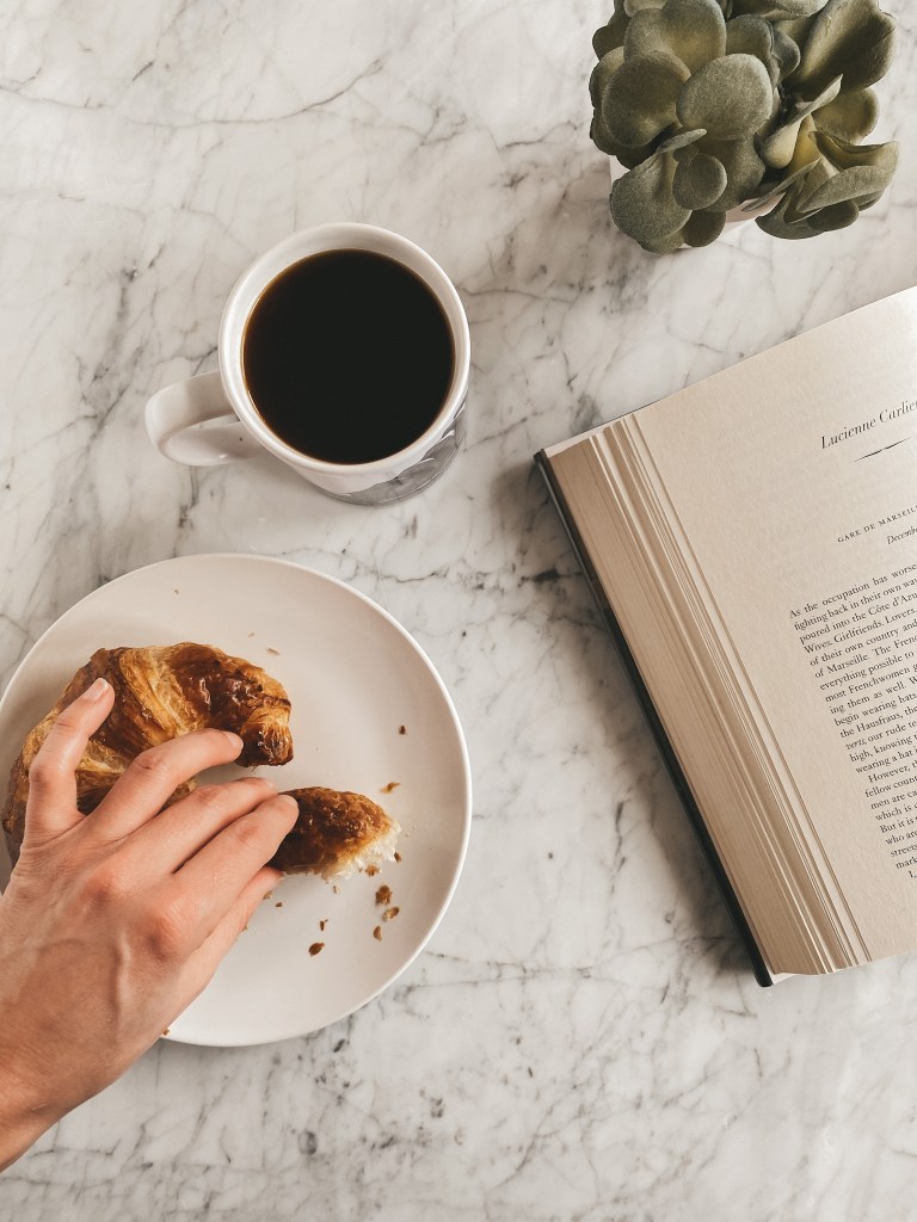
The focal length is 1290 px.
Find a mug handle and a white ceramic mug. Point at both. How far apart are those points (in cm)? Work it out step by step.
Mug handle: at (198, 424), depth: about 45.6 cm
White ceramic mug: at (233, 408), depth: about 44.0 cm
Difference in the image plane: about 1.5 cm
Depth difference = 45.6 - 44.0 = 1.6 cm
Distance = sqrt(difference in the image plane^2 + depth difference^2) = sqrt(1.5^2 + 1.6^2) = 2.2 cm
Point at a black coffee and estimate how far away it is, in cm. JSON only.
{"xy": [348, 356], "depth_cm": 45.4}
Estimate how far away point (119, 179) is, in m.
0.530
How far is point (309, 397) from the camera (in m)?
0.454
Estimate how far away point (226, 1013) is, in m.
0.494
